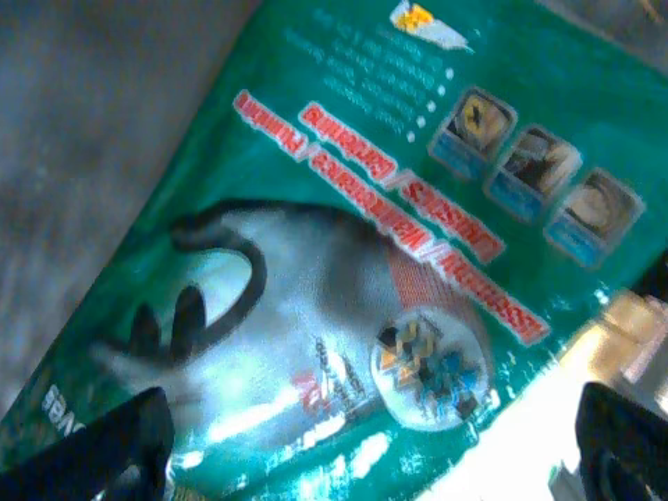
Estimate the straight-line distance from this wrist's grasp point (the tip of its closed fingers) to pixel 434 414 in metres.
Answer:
0.03

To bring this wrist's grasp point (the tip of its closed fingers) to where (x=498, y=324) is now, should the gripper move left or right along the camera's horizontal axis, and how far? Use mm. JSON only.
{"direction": "right", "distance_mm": 35}

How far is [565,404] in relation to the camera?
11.9 cm

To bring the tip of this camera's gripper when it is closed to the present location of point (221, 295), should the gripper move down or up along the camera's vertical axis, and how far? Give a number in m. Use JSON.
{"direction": "up", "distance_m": 0.020}

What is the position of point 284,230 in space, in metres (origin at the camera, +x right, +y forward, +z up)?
(-0.014, 0.136, 0.006)

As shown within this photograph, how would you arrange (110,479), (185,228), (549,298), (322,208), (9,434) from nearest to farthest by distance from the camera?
1. (110,479)
2. (549,298)
3. (322,208)
4. (185,228)
5. (9,434)

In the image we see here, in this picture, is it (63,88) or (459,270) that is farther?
(63,88)

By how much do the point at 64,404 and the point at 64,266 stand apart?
0.05 m

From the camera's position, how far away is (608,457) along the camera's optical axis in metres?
0.08

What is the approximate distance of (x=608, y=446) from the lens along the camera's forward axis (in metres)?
0.08

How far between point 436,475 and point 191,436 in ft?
0.25

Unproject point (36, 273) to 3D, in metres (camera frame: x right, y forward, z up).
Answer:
(-0.113, 0.182, -0.009)

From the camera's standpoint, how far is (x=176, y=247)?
15.6cm

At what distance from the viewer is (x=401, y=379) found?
12.3 cm

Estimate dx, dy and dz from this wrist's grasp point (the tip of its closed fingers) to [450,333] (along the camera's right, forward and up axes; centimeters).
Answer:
(2.3, 2.4, 1.2)

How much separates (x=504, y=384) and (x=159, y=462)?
0.08 metres

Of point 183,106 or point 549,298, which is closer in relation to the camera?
point 549,298

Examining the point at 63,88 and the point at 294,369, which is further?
the point at 63,88

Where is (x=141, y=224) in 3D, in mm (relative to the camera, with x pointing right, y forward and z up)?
(-69, 169, 9)

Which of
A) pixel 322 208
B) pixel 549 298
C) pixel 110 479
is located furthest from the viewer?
pixel 322 208

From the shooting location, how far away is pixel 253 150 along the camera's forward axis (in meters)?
0.14

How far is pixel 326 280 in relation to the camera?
131 millimetres

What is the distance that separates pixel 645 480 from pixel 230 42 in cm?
16.3

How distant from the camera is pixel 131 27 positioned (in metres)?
0.16

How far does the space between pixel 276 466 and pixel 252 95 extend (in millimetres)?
116

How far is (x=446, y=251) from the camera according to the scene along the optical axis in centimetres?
11.8

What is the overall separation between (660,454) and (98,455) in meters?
0.09
